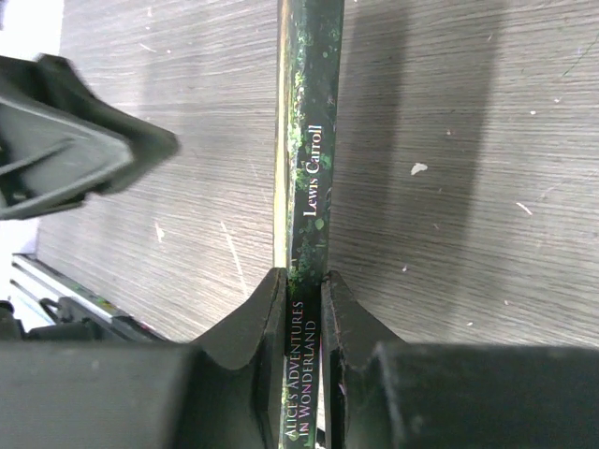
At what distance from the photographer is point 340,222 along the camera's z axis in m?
0.282

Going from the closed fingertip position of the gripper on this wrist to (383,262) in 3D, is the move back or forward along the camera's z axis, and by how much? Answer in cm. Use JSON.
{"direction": "forward", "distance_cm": 11.0}

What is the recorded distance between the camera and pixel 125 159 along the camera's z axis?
0.216 meters

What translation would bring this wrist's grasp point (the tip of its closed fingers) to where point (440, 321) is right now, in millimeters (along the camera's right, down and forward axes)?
(81, 37, 85)

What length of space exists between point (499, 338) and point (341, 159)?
0.150 metres

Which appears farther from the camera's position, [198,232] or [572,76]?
[198,232]

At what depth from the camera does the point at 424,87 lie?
0.246 metres

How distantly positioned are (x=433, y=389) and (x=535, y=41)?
0.238 metres

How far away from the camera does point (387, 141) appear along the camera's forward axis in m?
0.261

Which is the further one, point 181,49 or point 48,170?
point 181,49

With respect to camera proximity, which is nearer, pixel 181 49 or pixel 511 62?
pixel 511 62

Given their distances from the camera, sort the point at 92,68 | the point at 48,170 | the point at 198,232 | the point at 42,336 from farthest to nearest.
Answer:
the point at 92,68, the point at 42,336, the point at 198,232, the point at 48,170

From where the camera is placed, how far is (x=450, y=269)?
23.2cm

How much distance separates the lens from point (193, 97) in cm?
39.1

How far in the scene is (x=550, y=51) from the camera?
204 millimetres

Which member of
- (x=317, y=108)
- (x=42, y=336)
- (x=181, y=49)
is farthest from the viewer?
(x=42, y=336)

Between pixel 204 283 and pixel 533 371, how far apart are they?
357 millimetres

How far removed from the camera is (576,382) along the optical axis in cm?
3.1

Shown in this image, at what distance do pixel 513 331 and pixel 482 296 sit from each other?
24 mm

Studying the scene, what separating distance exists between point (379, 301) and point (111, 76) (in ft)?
1.417

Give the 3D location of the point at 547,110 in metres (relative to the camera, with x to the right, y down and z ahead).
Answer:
(0.128, -0.059, 0.204)

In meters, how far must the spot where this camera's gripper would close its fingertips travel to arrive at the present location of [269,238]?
0.176

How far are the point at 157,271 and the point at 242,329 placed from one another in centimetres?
35.8

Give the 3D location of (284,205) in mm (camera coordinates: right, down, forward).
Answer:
(-5, -6, 131)

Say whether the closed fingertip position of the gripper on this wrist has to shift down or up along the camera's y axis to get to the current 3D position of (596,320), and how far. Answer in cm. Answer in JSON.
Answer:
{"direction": "down", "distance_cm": 2.6}

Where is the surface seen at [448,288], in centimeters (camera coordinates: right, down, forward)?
(8.7, 3.7, 23.3)

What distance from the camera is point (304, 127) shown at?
0.403 ft
